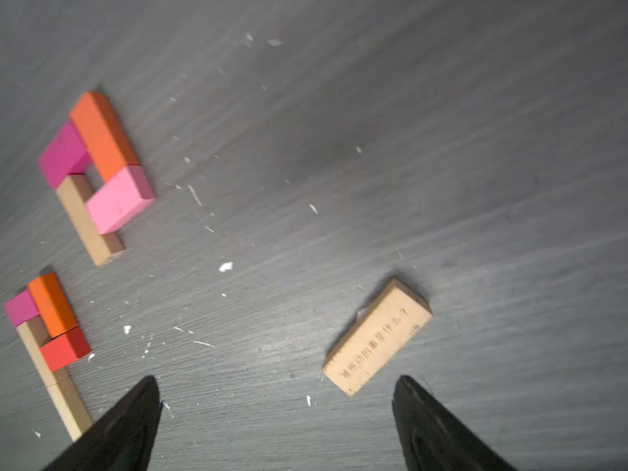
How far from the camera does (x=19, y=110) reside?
8.81 inches

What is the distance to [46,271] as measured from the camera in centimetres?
25.5

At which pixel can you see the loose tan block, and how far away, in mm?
[377, 337], 165 mm

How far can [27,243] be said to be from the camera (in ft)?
0.84

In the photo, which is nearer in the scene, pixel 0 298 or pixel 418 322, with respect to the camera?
pixel 418 322

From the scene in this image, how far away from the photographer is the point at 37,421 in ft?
1.04

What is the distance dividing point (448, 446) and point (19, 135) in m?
0.39

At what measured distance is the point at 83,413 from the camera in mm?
274

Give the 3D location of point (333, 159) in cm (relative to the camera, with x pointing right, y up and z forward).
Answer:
(1.1, 4.3, 16.6)

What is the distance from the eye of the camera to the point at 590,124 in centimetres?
13.6

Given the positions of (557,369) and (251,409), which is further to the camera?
(251,409)

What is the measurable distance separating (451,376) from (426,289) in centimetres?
5.4

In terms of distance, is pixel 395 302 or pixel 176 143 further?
pixel 176 143

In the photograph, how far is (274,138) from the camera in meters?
0.17

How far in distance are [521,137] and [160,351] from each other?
0.986ft

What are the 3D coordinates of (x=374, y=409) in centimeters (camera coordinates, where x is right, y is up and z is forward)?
(4.1, -11.3, 19.0)

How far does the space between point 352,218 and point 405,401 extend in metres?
0.10

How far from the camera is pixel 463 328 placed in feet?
0.54
